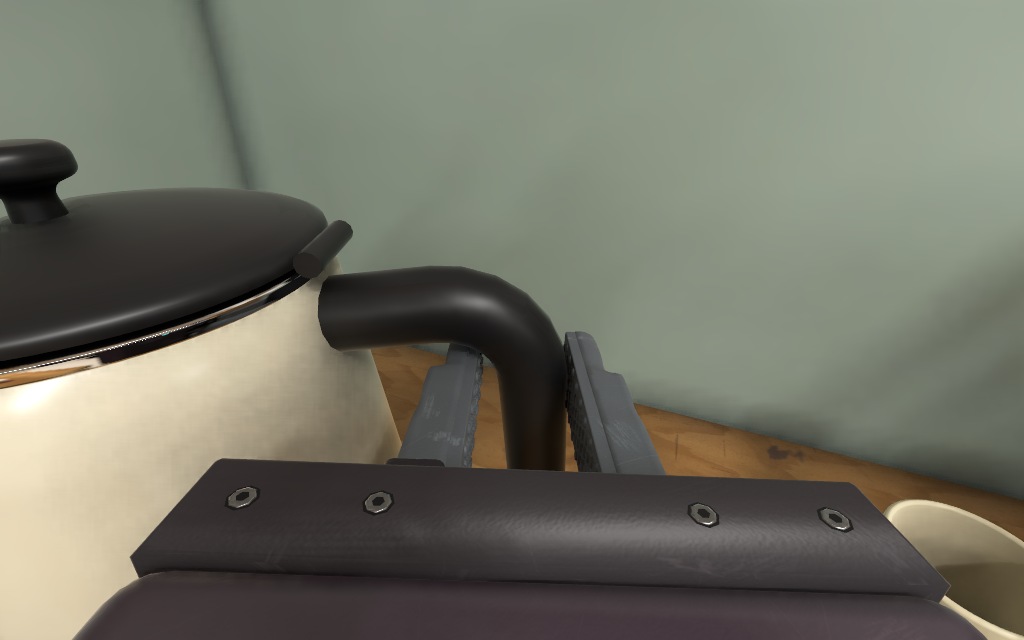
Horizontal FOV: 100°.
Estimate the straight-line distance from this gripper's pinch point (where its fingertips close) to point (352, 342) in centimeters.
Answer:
6.2

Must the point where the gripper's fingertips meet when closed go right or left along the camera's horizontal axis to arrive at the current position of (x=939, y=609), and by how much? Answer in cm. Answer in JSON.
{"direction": "right", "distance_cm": 5.0}

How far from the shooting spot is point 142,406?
0.090 meters

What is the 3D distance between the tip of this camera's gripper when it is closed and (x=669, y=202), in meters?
0.280

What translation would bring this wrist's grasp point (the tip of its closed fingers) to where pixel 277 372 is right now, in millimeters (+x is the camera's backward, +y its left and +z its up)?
(53, 63, -1)

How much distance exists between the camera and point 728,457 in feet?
1.366

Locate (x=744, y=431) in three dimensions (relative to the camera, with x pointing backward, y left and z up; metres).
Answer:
(-0.448, -0.239, -0.115)

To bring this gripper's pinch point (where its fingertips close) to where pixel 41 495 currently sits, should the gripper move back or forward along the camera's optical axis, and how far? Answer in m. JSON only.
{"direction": "back", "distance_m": 0.077}

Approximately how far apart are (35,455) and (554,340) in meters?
0.119

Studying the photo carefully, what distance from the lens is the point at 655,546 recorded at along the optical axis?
0.062m

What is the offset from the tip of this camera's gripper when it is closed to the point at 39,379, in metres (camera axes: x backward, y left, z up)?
(0.084, 0.090, 0.001)

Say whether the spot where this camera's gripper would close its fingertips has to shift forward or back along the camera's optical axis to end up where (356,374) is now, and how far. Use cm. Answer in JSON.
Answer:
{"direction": "back", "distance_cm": 2.1}

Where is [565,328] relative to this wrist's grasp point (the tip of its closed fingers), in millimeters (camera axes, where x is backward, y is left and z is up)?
(-312, -54, 3)

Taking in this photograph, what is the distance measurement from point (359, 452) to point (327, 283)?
5.6 centimetres

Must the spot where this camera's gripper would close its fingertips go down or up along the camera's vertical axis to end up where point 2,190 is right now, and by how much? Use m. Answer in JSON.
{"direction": "up", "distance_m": 0.044}

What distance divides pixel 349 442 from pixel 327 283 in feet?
0.165

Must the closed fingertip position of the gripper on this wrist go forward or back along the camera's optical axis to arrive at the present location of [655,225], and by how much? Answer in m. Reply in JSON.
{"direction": "forward", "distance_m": 0.230}

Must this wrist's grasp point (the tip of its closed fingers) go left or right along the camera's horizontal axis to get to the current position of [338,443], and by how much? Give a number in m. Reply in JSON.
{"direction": "left", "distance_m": 0.057}

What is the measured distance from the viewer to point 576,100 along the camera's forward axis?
37.1 centimetres

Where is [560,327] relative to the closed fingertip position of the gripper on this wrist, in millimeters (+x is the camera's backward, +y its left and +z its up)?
(-313, -49, 4)
